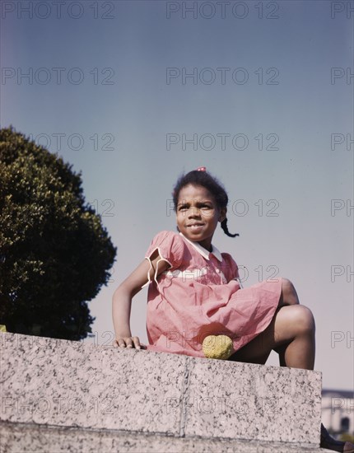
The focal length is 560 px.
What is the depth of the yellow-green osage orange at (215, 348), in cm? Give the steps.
Opposite edges: (202, 347), (233, 347)
Physical size ≈ 18.5 cm
Size in the image = 233 - 202 = 31 px
Distance from the camera = focal length * physical size / size in the image = 560 * 18.5 / 31 = 334.2 cm
